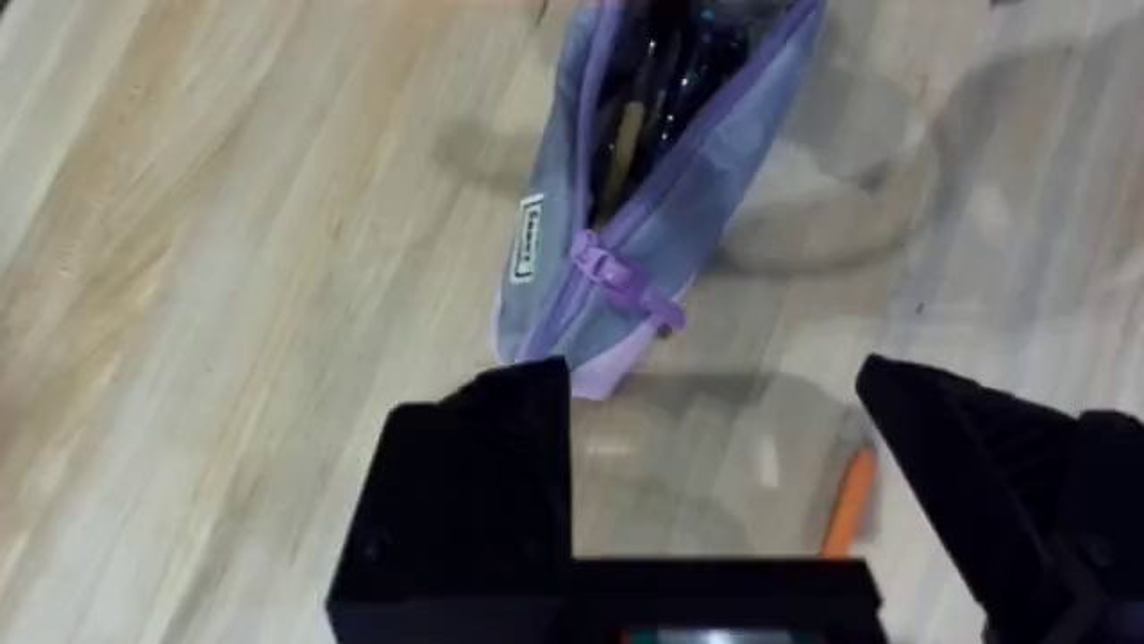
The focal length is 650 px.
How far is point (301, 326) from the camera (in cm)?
35.2
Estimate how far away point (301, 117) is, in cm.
37.2
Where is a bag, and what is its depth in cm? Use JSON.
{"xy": [653, 199], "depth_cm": 25.1}
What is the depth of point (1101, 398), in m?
0.315
